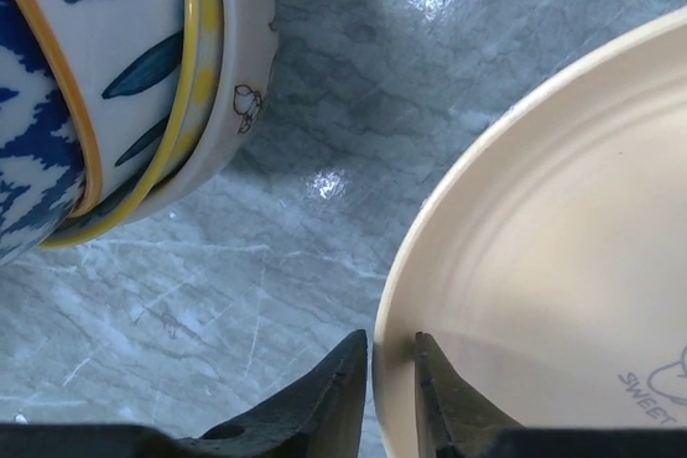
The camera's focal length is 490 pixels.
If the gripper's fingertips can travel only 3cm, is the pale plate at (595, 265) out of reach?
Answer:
Yes
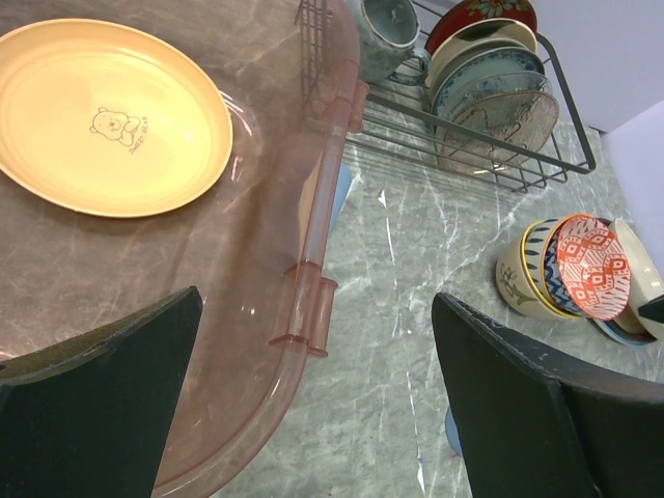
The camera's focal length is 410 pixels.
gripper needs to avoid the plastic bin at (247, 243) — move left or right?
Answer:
Right
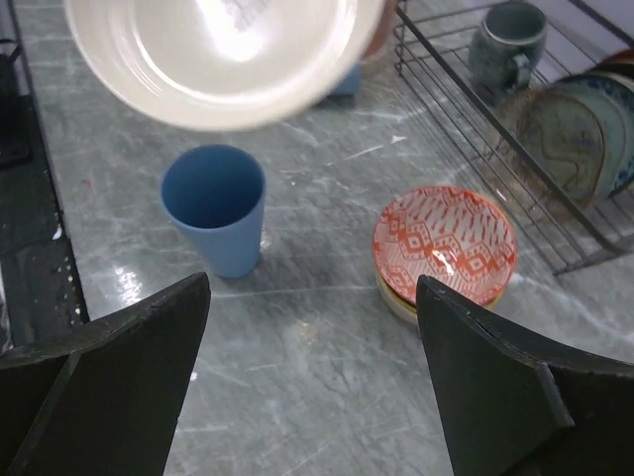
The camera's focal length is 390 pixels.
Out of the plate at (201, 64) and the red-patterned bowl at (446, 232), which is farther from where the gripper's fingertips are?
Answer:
The red-patterned bowl
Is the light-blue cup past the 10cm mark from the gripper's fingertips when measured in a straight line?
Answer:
Yes
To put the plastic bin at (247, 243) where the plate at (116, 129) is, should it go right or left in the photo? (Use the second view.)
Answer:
Left
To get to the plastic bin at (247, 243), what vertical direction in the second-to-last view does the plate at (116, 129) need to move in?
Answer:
Down
